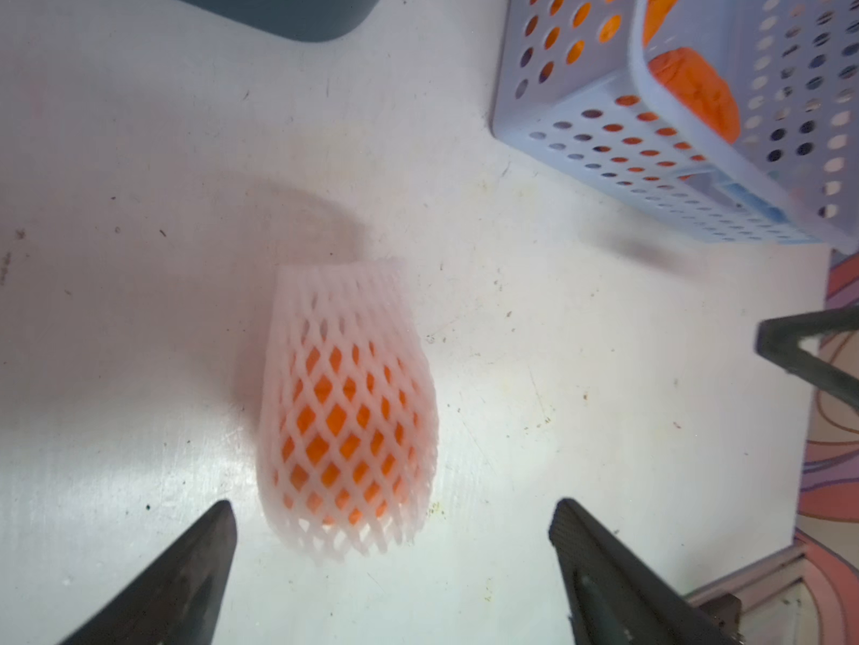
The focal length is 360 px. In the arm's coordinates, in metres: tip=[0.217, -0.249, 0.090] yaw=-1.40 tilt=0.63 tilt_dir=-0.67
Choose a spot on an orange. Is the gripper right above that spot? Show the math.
Orange: pixel (334, 446)
Going straight down, the gripper lands at: (365, 487)
Gap right in the picture ≈ -0.009 m
Gap up in the picture ≈ 0.013 m
Picture right, in the arm's axes = (cos(yaw), sin(yaw)) = (cos(-1.40), sin(-1.40)) = (0.170, -0.985)
Picture up, in the arm's axes = (-sin(yaw), cos(yaw)) = (0.985, 0.170)
Move = gap right × picture right + gap up × picture up = -0.009 × (0.170, -0.985) + 0.013 × (0.985, 0.170) = (0.011, 0.011) m
New position = tip + move = (0.217, -0.249) + (0.011, 0.011) = (0.228, -0.238) m
Distance to move = √(0.011² + 0.011²) = 0.016 m
Lined up (within 0.02 m)? 0.016 < 0.02, so yes
